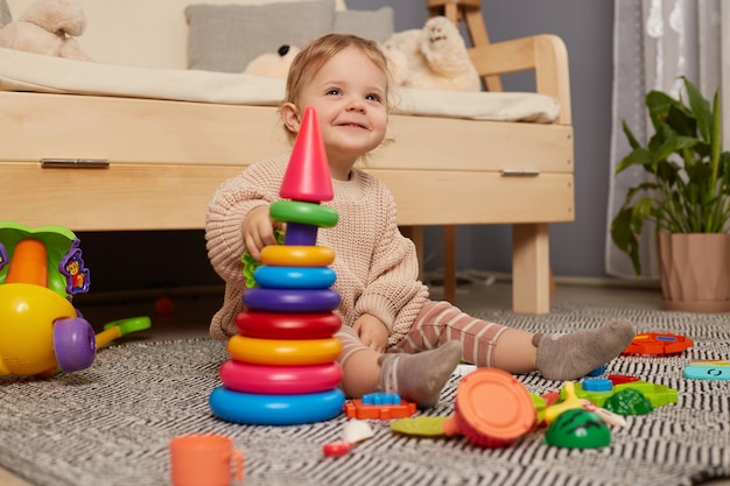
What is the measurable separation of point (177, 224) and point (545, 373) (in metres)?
0.68

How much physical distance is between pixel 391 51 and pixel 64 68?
0.80m

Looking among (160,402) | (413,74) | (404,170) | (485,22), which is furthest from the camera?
(485,22)

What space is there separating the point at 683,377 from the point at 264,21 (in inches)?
58.6

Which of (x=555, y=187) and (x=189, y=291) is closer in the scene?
(x=555, y=187)

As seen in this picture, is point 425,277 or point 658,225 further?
point 425,277

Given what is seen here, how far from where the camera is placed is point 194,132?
154 centimetres

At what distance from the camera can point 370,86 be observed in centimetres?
124

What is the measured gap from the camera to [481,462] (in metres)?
0.75

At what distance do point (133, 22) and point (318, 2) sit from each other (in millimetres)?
467

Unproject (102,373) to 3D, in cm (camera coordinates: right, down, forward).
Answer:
(-36, 18, 125)

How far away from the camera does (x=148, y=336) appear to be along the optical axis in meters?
1.71

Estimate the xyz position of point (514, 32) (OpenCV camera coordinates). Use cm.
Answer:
(49, -68, 294)

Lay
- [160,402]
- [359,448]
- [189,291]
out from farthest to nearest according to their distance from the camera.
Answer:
[189,291] → [160,402] → [359,448]

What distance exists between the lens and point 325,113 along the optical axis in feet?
3.98

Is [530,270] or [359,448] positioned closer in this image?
[359,448]

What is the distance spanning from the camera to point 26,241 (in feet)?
4.23

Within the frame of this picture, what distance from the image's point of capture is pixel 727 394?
3.40 feet

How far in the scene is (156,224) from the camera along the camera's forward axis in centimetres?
150

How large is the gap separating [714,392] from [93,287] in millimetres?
1779

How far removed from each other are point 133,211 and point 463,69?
91cm

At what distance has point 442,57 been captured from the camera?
205 cm

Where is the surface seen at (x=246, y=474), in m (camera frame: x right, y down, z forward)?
(-0.09, 0.19, 0.73)
